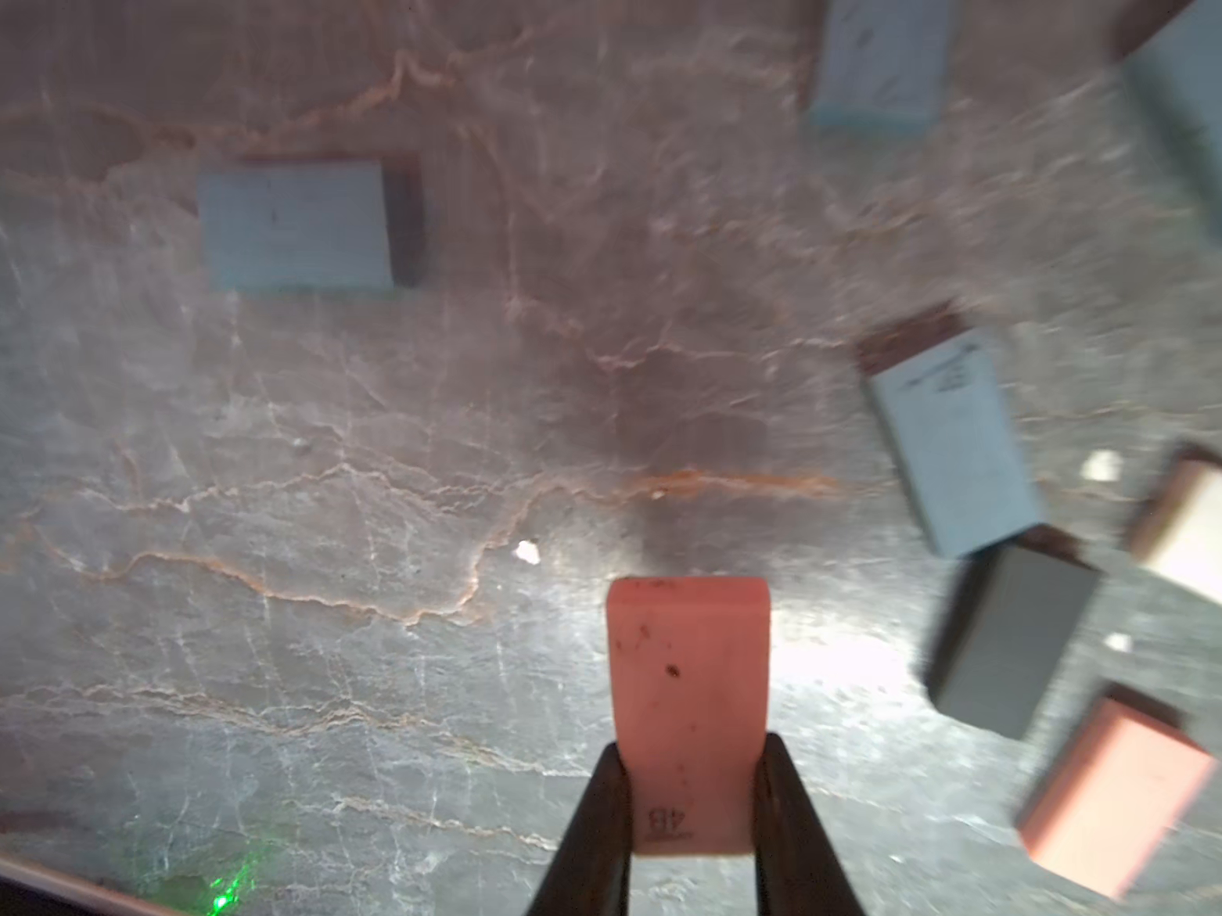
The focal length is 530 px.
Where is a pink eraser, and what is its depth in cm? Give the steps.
Position in the image: (1132, 774)
Edges: (1064, 877), (1164, 724)
Span in pixels = sqrt((1164 - 1064)**2 + (877 - 724)**2) = 183 px
True span ~ 4.6 cm
Depth = focal length * true span / span in pixels = 530 * 4.6 / 183 = 13.3 cm
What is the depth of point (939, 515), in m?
0.12
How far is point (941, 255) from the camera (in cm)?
11.9
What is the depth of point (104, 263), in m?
0.13
